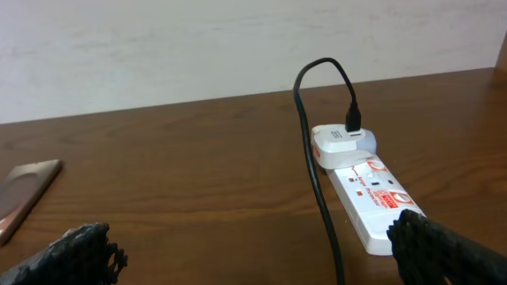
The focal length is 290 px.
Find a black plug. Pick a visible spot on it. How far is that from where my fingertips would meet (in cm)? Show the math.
Where the fingertips would meet: at (241, 245), depth ≈ 9.5 cm
Black plug: at (353, 114), depth ≈ 33.2 cm
Ahead = object depth − fingertip depth = 33.2 − 9.5 = 23.7 cm
Right of the fingertips ≈ 12.9 cm
Down from the fingertips ≈ -6.4 cm
Straight-line distance = √(ahead² + right² + down²) = √(23.7² + 12.9² + (-6.4)²) = 27.7 cm
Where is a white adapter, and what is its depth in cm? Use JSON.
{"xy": [374, 197], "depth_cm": 29.3}
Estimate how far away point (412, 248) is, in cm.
8.2
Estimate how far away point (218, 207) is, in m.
0.341
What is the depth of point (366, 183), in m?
0.311
